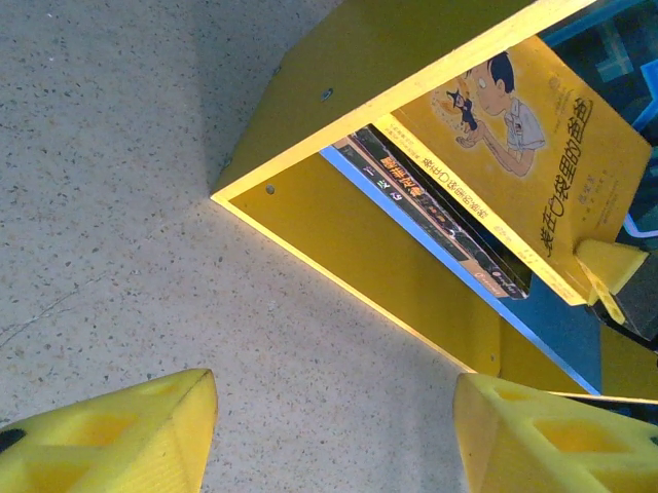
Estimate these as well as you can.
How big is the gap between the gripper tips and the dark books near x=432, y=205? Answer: 19.4 cm
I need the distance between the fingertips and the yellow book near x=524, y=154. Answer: 24.9 cm
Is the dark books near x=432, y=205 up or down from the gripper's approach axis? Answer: down
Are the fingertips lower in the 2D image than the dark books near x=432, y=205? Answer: yes
